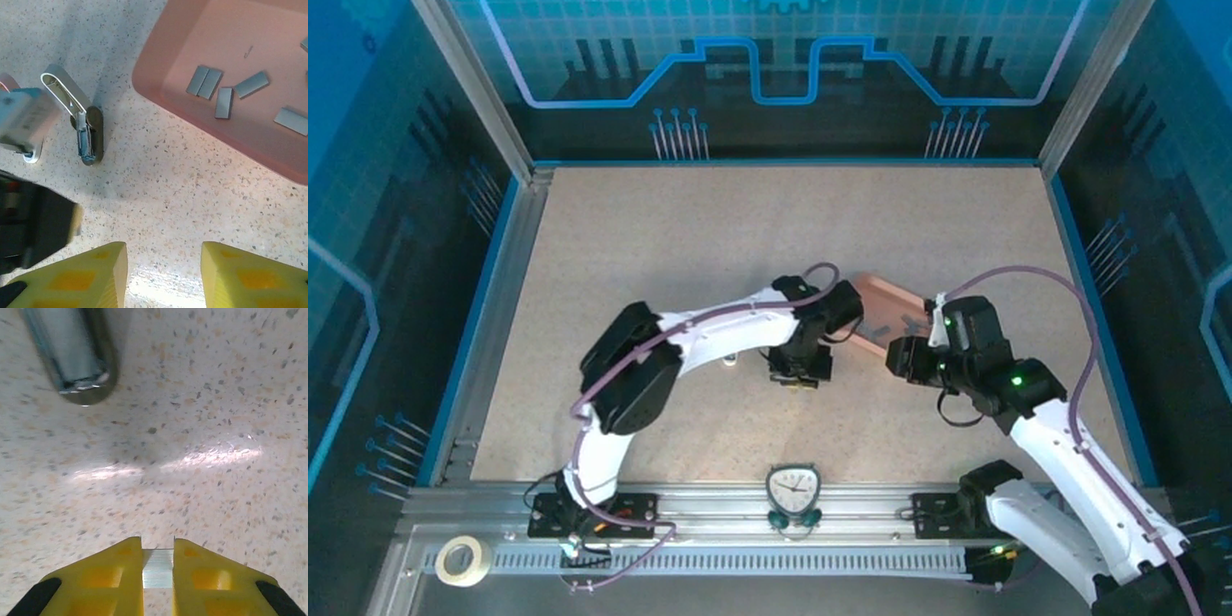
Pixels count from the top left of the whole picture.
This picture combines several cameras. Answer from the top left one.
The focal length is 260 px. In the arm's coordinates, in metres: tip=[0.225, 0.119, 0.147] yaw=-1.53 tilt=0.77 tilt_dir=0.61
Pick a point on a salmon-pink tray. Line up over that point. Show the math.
Salmon-pink tray: pixel (165, 91)
Going straight down, the gripper lands at: (240, 224)
Gap right in the picture ≈ -0.065 m
Gap up in the picture ≈ 0.129 m
Picture right, in the arm's axes = (cos(yaw), sin(yaw)) = (cos(-1.53), sin(-1.53)) = (0.041, -0.999)
Picture up, in the arm's axes = (-sin(yaw), cos(yaw)) = (0.999, 0.041)
Move = gap right · picture right + gap up · picture up = -0.065 · (0.041, -0.999) + 0.129 · (0.999, 0.041) = (0.126, 0.070) m
New position = tip + move = (0.225, 0.119) + (0.126, 0.070) = (0.351, 0.189) m
Length of the move = √(0.126² + 0.070²) = 0.144 m
Lined up before the move (within 0.02 m)? 0.144 ≥ 0.02, so no
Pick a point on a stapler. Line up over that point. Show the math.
Stapler: pixel (77, 118)
Going straight down, the gripper lands at: (240, 224)
Gap right in the picture ≈ -0.166 m
Gap up in the picture ≈ 0.112 m
Picture right, in the arm's axes = (cos(yaw), sin(yaw)) = (cos(-1.53), sin(-1.53)) = (0.041, -0.999)
Picture up, in the arm's axes = (-sin(yaw), cos(yaw)) = (0.999, 0.041)
Move = gap right · picture right + gap up · picture up = -0.166 · (0.041, -0.999) + 0.112 · (0.999, 0.041) = (0.105, 0.170) m
New position = tip + move = (0.225, 0.119) + (0.105, 0.170) = (0.330, 0.289) m
Length of the move = √(0.105² + 0.170²) = 0.200 m
Lined up before the move (within 0.02 m)? 0.200 ≥ 0.02, so no
